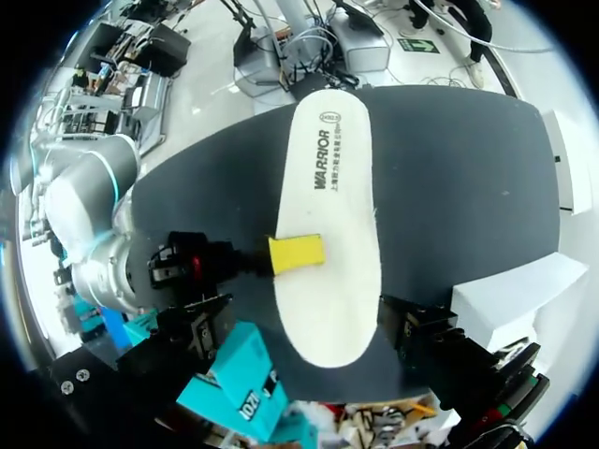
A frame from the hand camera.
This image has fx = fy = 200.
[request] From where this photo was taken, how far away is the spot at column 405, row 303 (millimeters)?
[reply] 88
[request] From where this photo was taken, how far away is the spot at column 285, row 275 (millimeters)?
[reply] 149
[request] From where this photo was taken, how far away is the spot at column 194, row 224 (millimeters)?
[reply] 370
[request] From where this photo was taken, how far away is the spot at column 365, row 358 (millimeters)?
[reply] 328
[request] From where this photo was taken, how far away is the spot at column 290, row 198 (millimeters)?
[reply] 150
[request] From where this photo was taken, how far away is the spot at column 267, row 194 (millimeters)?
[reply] 321
